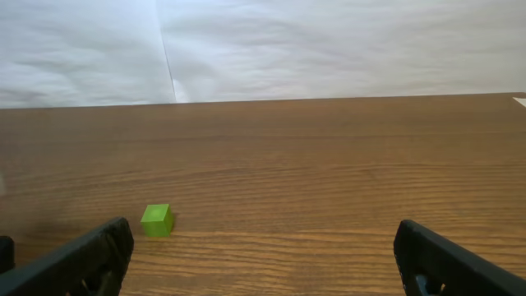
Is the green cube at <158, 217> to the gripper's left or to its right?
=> Left.
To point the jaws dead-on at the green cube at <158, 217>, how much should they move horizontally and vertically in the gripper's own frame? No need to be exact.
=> 5in to the left / 6in down.
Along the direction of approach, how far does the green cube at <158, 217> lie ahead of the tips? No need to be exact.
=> Around 6in.
